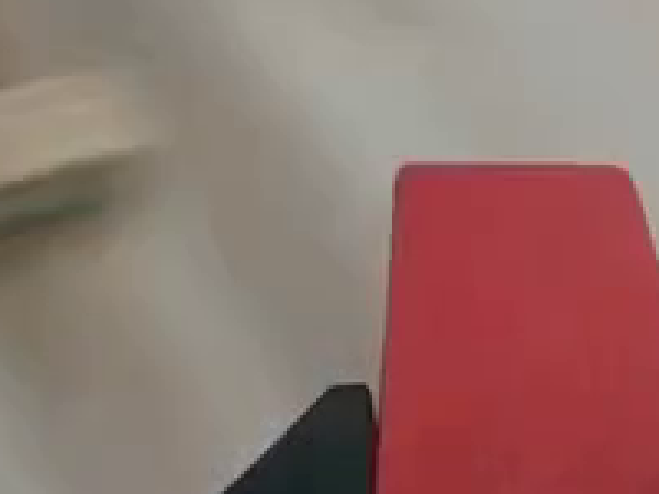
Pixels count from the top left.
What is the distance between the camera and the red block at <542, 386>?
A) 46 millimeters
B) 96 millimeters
B) 96 millimeters
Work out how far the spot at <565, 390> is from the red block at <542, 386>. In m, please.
0.002 meters
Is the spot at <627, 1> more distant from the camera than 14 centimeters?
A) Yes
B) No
A) Yes
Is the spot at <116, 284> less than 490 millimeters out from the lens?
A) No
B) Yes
B) Yes
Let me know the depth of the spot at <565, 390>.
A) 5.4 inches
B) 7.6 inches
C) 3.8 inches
C) 3.8 inches
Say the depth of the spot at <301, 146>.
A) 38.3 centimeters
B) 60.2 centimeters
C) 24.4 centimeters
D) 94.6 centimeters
C) 24.4 centimeters
